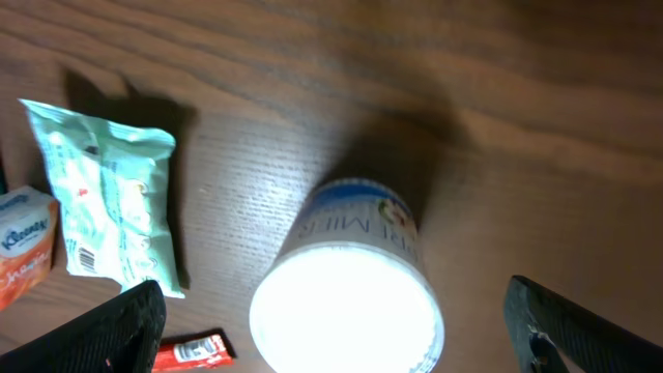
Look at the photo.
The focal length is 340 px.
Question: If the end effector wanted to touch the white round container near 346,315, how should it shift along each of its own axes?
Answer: right 7 millimetres, then down 32 millimetres, then forward 29 millimetres

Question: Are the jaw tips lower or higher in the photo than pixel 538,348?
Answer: higher

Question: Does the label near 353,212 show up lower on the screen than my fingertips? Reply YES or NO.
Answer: NO

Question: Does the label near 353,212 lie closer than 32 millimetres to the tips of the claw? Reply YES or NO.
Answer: NO

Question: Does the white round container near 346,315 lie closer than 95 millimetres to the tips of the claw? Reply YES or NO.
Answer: YES

